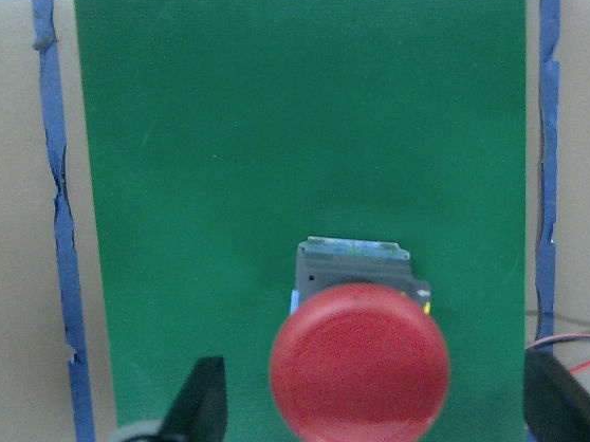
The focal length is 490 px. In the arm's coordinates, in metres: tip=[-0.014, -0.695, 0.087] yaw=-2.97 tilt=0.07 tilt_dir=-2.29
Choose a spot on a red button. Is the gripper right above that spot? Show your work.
Red button: at (360, 367)
Going straight down, the gripper lands at: (371, 365)
Gap right in the picture ≈ -0.006 m
Gap up in the picture ≈ 0.011 m
Picture right, in the arm's axes = (cos(yaw), sin(yaw)) = (cos(-2.97), sin(-2.97)) = (-0.985, -0.171)
Picture up, in the arm's axes = (-sin(yaw), cos(yaw)) = (0.171, -0.985)
Move = gap right × picture right + gap up × picture up = -0.006 × (-0.985, -0.171) + 0.011 × (0.171, -0.985) = (0.008, -0.010) m
Target = tip + move = (-0.014, -0.695) + (0.008, -0.010) = (-0.006, -0.705) m
Distance to move = √(0.008² + (-0.010)²) = 0.013 m
Lined up (within 0.02 m)? 0.013 < 0.02, so yes
